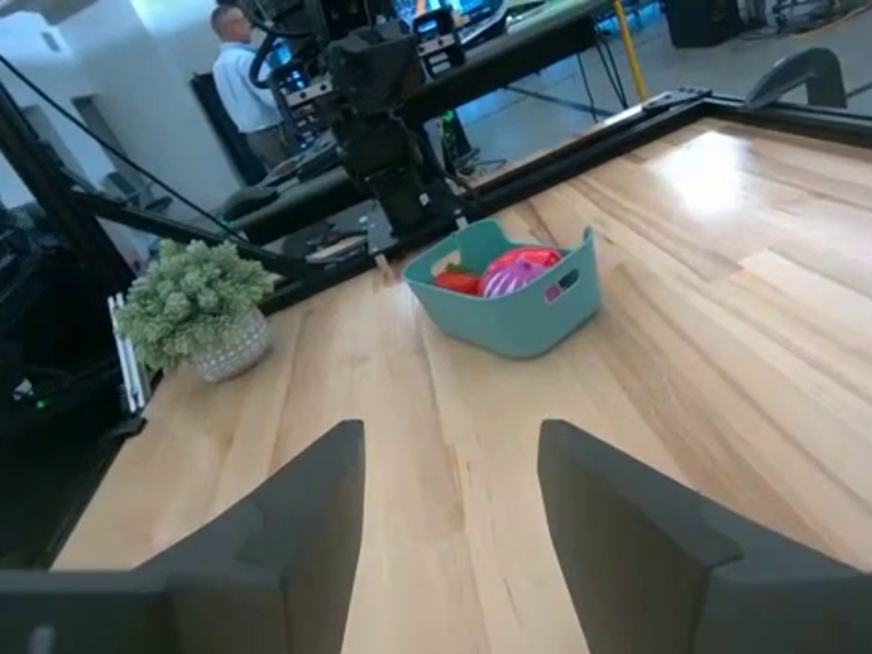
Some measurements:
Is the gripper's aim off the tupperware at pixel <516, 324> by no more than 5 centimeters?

No

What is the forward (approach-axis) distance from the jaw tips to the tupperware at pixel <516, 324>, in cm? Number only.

28.6

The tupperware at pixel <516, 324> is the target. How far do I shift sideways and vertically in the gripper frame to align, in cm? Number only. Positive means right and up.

6.5, -7.8

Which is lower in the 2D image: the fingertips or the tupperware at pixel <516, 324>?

The fingertips

